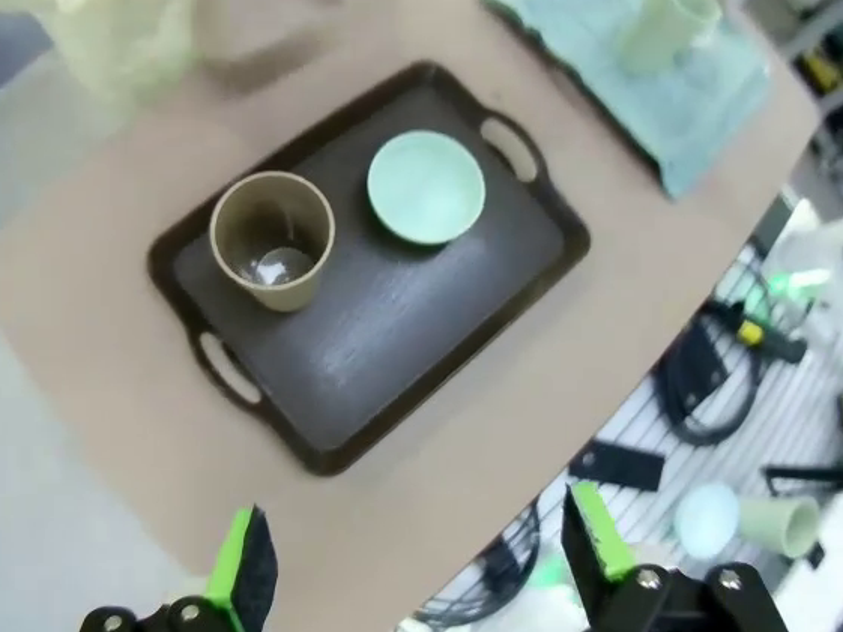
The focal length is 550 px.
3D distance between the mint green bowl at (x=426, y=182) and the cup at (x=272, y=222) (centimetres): 15.5
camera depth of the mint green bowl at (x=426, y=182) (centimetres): 52.1
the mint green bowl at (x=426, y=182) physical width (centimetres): 11.3
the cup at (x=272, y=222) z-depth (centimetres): 46.4
